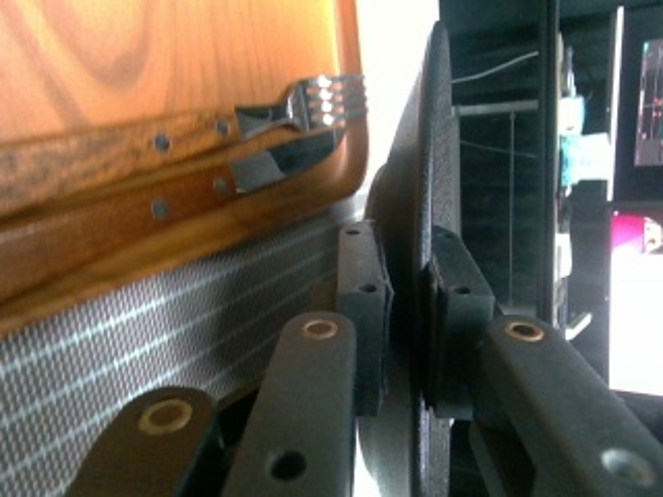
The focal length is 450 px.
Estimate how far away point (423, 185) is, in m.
0.098
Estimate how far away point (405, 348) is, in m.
0.092
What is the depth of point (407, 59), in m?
0.344
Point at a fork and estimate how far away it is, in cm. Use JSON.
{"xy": [324, 102], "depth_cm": 22.9}
